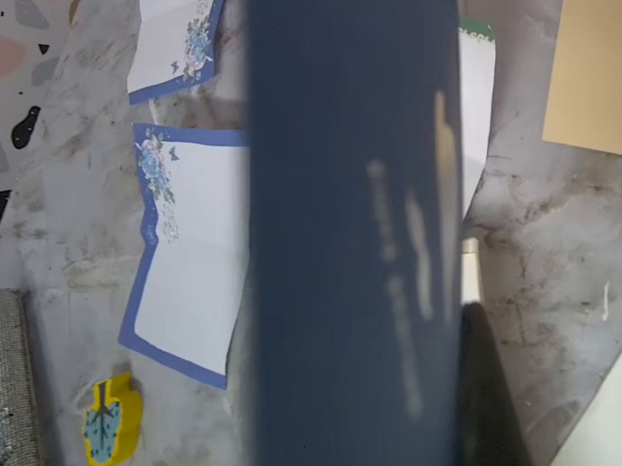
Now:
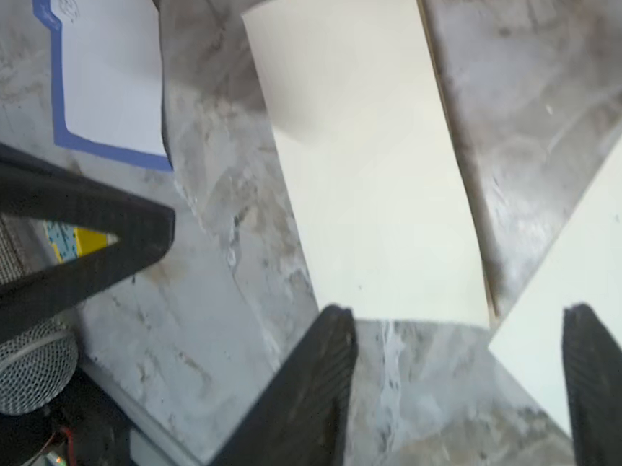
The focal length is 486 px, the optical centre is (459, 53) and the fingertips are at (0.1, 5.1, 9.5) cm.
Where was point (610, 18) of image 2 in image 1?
[569, 350]
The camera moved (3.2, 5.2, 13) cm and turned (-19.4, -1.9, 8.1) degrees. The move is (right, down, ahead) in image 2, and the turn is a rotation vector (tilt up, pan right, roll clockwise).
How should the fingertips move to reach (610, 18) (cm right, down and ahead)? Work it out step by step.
Same point in image 1: (569, 350)
Lens distortion: small, but non-square pixels can throw off triangulation
Depth by eye: about 14.6 cm
Right of the camera = (x - centre x) * depth / focal length = (610 - 459) * 14.6 / 486 = 4.5 cm
Down from the camera = (y - centre y) * depth / focal length = (18 - 53) * 14.6 / 486 = -1.1 cm
Offset = (right, down, depth) - fingertips = (4.5, -1.1, 14.6) - (0.1, 5.1, 9.5) = (4.4, -6.2, 5.1) cm
If I closed now, would that point be between the fingertips? no
